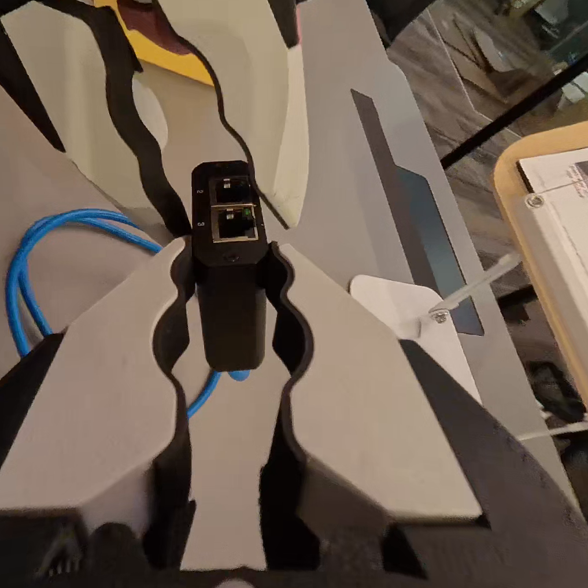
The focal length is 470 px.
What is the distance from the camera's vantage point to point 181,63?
453mm

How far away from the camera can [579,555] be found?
0.212 feet

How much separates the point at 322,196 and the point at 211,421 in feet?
1.009

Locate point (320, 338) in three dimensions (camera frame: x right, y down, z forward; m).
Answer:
(0.004, 0.009, 0.096)

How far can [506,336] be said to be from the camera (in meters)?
0.677

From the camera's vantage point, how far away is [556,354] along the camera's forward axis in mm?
2482

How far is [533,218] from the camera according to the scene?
0.394 meters

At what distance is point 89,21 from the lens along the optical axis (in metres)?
0.123

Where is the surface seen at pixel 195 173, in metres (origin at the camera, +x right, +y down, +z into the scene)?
(-0.035, -0.040, 0.153)

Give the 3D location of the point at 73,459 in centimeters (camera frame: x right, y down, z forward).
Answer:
(-3.3, 2.5, 6.6)

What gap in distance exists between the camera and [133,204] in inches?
5.84

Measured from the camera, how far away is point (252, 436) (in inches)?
13.69

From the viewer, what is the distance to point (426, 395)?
85mm
